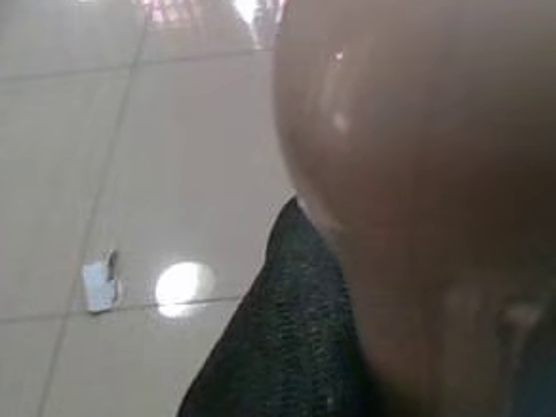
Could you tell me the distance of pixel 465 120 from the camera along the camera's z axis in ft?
0.194

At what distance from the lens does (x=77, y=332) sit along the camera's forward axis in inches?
39.18

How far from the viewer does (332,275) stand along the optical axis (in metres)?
0.067

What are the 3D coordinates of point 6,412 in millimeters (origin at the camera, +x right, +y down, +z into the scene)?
(-304, 230, 943)

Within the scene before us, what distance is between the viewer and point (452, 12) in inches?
2.27

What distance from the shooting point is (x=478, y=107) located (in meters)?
0.059

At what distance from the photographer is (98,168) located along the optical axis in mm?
1185

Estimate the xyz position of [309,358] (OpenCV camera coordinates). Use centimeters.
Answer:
(0.3, 1.2, 6.5)

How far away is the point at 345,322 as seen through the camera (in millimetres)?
67

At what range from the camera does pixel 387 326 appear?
6.1cm

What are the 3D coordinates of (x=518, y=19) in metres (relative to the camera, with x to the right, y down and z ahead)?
(0.018, -0.014, 0.057)

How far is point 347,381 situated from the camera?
0.216 feet
